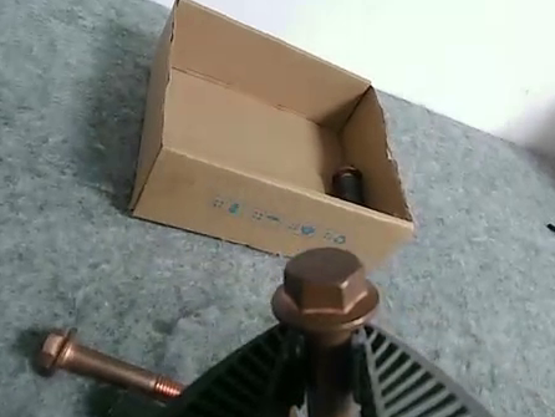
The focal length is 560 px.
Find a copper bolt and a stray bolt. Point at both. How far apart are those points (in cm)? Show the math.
Copper bolt: at (325, 293), depth ≈ 10.7 cm
Stray bolt: at (102, 366), depth ≈ 22.6 cm
Gap in the image plane ≈ 10.2 cm
Depth gap = 22.6 − 10.7 = 11.9 cm
Total distance = √(gap in the image plane² + depth gap²) = √(10.2² + 11.9²) = 15.7 cm
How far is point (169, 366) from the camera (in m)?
0.251
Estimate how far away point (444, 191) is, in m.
0.478
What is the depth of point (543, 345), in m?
0.409
